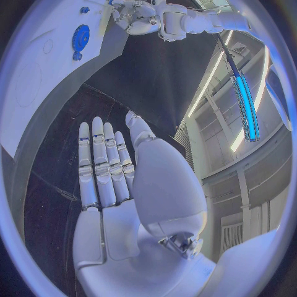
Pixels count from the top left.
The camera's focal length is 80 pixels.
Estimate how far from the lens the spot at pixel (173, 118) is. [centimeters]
It's 117.2 cm away.
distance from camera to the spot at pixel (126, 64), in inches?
It's 27.2 in away.
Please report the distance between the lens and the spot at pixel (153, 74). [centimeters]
81.1 cm, roughly.
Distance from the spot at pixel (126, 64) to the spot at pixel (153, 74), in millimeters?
approx 314 mm
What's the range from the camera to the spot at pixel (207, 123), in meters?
The camera is 2.419 m from the spot at pixel (207, 123).
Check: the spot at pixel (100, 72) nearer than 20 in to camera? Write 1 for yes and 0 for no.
0
